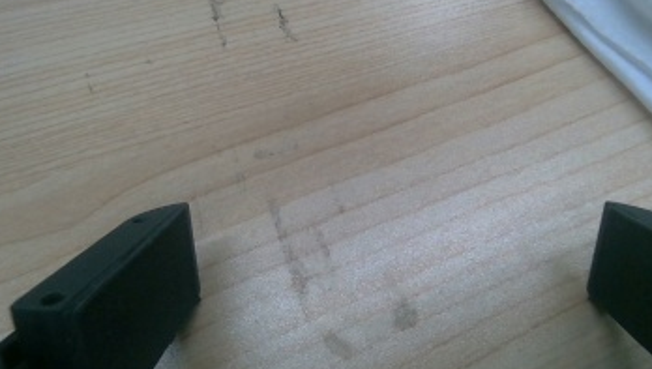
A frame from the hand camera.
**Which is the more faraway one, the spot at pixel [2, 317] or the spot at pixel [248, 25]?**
Of the spot at pixel [2, 317] and the spot at pixel [248, 25], the one farther from the camera is the spot at pixel [248, 25].

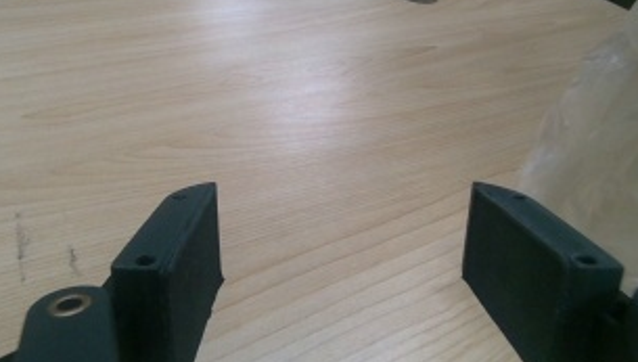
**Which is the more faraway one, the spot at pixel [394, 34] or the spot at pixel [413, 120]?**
Of the spot at pixel [394, 34] and the spot at pixel [413, 120], the one farther from the camera is the spot at pixel [394, 34].

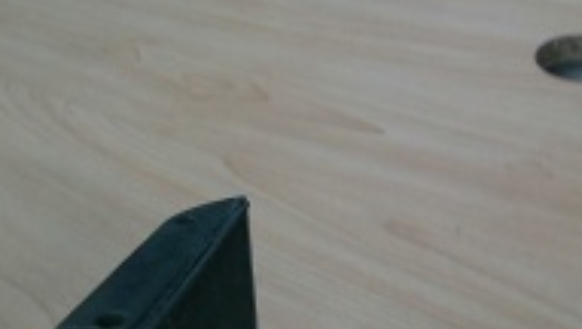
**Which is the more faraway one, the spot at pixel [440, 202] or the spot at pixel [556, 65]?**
Of the spot at pixel [440, 202] and the spot at pixel [556, 65], the one farther from the camera is the spot at pixel [556, 65].

